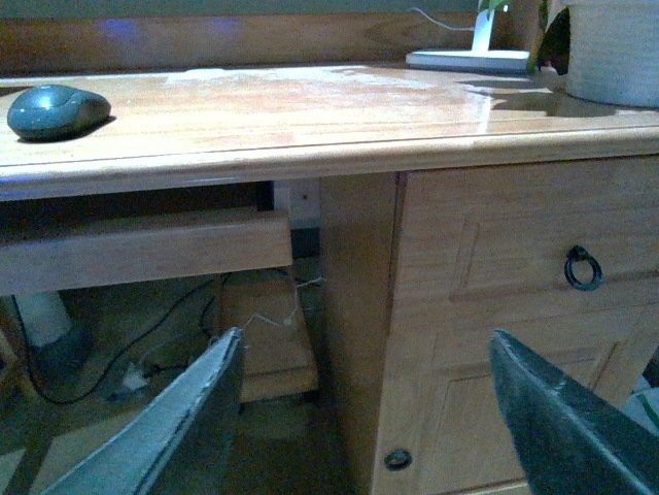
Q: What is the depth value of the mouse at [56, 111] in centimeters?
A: 31cm.
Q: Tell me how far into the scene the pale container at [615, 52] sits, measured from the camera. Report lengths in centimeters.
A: 40cm.
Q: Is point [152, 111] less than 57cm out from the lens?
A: Yes.
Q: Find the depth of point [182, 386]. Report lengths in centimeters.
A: 8cm.
